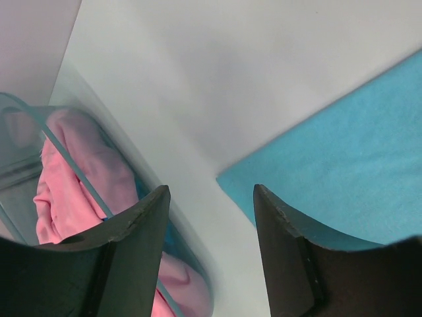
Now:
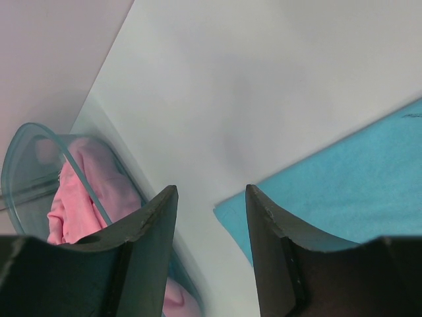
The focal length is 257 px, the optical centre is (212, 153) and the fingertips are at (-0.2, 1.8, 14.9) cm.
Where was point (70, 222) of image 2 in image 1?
[58, 205]
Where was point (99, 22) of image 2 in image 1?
out of view
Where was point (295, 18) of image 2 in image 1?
out of view
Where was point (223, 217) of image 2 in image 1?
[228, 185]
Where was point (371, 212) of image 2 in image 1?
[403, 166]
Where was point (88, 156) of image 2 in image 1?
[69, 129]
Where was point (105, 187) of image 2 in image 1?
[92, 162]
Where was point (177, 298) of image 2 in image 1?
[182, 276]
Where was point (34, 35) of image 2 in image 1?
out of view
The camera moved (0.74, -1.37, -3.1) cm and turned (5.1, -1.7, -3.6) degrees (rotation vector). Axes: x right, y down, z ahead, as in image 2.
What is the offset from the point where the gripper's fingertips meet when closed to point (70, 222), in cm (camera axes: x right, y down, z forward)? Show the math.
Match in image 1: (58, 205)
Lens distortion: small
With the camera's turn undone = (58, 205) rotated by (-5.1, 1.7, 3.6) degrees = (62, 218)
Shift in x = 62 - 70 = -8 px, too small to triangulate
Depth by eye: about 31.9 cm
Right of the camera: about -17.9 cm
Down from the camera: about 8.8 cm
Offset = (right, down, depth) - fingertips = (-17.9, 8.8, 31.9) - (-0.2, 1.8, 14.9) = (-17.7, 7.0, 17.0) cm
Between the fingers? no
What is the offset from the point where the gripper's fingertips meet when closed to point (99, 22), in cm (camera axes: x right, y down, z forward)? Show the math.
Match in image 1: out of view, so can't triangulate
Depth by eye: about 25.7 cm
Right of the camera = (x - centre x) * depth / focal length = (99 - 212) * 25.7 / 257 = -11.3 cm
Down from the camera = (y - centre y) * depth / focal length = (22 - 153) * 25.7 / 257 = -13.1 cm
Offset = (right, down, depth) - fingertips = (-11.3, -13.1, 25.7) - (-0.2, 1.8, 14.9) = (-11.1, -14.9, 10.8) cm
Between the fingers? no
